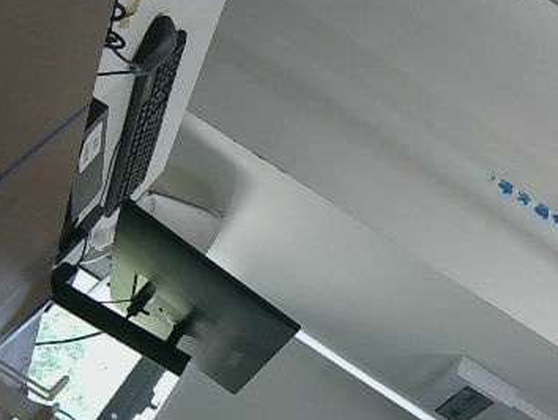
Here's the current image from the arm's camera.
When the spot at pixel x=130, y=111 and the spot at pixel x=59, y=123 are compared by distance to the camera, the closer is the spot at pixel x=59, y=123.
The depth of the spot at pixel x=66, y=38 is 0.66m.
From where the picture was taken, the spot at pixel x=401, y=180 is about 2.61m away.
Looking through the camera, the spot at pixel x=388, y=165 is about 2.63m away.
